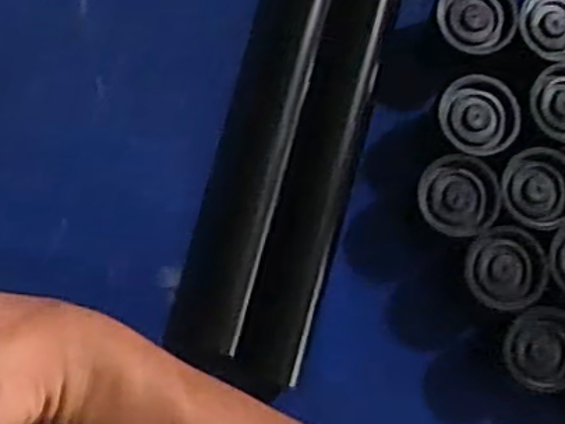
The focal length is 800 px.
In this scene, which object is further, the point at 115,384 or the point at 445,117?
the point at 445,117

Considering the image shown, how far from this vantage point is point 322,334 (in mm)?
402

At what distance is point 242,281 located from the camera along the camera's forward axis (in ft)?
1.142

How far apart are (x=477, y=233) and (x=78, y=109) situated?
18.5 centimetres

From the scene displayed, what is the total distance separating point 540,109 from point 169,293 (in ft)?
0.587

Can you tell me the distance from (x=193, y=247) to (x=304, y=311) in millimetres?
59

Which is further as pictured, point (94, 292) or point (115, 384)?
point (94, 292)

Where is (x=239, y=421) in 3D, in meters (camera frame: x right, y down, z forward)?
(-0.017, 0.081, 0.306)

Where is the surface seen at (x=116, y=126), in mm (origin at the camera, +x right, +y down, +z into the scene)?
(-78, -40, 367)

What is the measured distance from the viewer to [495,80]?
0.352 m

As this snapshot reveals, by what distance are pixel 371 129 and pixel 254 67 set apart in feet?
0.201

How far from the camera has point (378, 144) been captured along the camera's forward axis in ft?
1.232

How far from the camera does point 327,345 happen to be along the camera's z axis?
402 millimetres

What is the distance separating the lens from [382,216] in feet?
1.210

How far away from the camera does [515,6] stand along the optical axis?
36.6cm

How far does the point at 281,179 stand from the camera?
354 millimetres

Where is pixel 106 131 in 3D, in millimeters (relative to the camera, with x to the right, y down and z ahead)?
(-82, -38, 366)

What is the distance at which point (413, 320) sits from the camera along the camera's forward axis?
0.376m

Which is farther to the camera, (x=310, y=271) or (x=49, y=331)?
(x=310, y=271)

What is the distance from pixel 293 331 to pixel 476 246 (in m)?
0.084

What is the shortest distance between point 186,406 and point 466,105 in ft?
0.572
